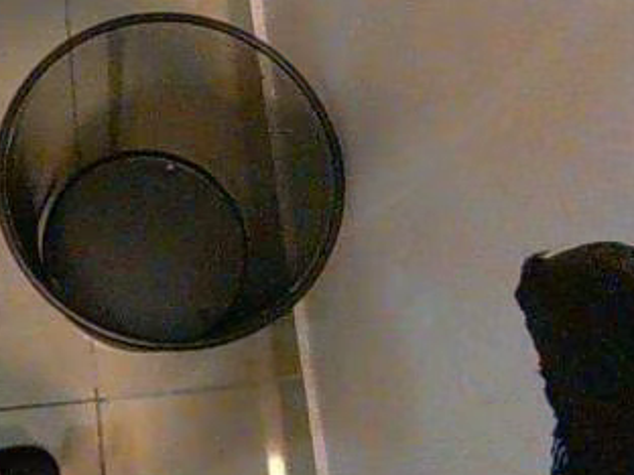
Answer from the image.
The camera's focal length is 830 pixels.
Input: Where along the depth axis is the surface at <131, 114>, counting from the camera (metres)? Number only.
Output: 0.738
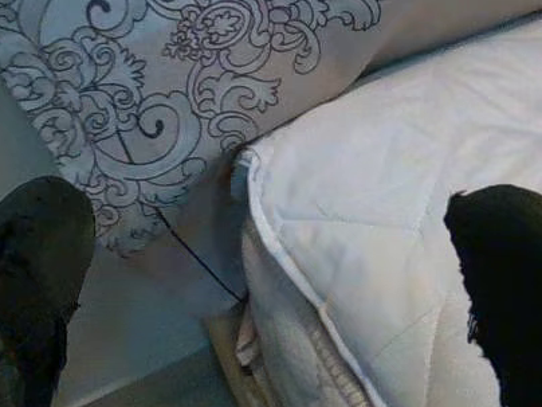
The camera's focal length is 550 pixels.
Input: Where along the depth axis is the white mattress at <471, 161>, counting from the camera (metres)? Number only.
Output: 0.350
